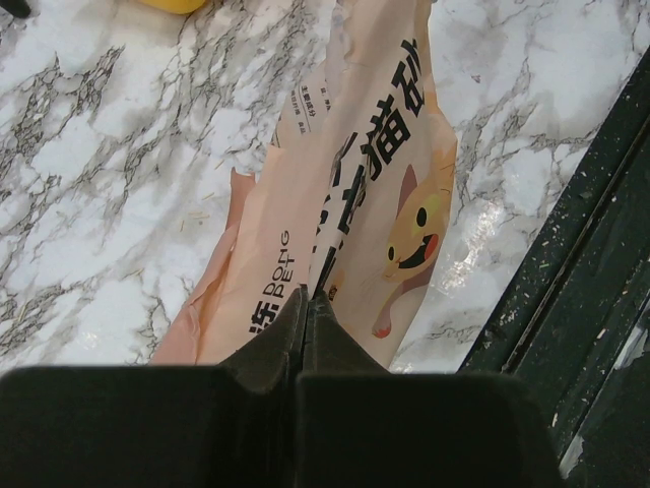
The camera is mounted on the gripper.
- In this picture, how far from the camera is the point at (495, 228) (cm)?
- roughly 31.6 cm
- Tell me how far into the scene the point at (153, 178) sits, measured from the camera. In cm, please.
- roughly 32.2 cm
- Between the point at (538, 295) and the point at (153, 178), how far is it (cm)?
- roughly 32.7 cm
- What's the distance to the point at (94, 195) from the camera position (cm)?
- roughly 32.0 cm
